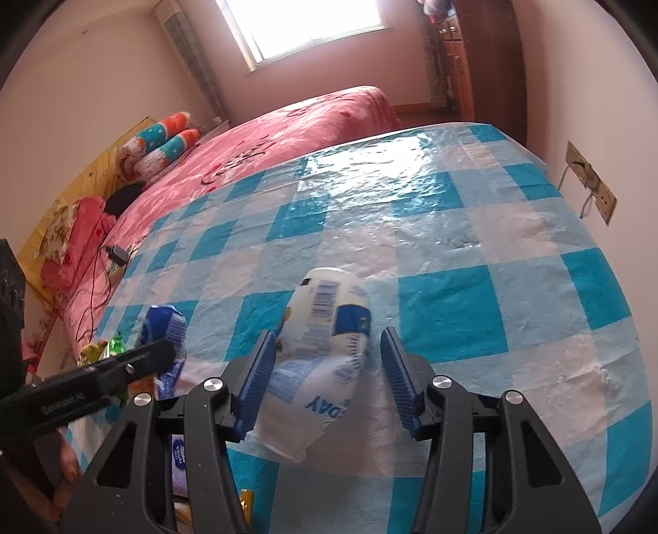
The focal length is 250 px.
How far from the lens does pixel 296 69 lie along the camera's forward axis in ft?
6.03

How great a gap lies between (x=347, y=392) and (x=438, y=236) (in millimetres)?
116

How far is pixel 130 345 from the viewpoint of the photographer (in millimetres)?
206

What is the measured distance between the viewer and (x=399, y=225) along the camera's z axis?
179mm

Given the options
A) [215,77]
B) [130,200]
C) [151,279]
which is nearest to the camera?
[151,279]

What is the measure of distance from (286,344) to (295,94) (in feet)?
8.79

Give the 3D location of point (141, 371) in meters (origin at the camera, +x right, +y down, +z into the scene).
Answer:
(-0.116, 0.061, 0.113)

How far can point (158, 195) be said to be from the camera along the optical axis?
3.491 ft

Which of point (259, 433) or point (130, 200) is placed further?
point (130, 200)

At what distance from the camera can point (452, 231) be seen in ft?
0.52

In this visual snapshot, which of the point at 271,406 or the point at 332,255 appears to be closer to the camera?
the point at 271,406

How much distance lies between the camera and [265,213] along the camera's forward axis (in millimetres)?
259

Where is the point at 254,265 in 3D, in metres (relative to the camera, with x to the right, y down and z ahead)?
(-0.065, -0.006, 0.208)

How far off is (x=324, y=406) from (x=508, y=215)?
17.0 cm

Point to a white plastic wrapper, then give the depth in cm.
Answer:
(324, 353), 10.4 cm

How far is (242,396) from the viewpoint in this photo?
0.07m

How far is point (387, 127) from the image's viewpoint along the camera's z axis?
3.642 ft

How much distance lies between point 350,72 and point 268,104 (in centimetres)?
93.3
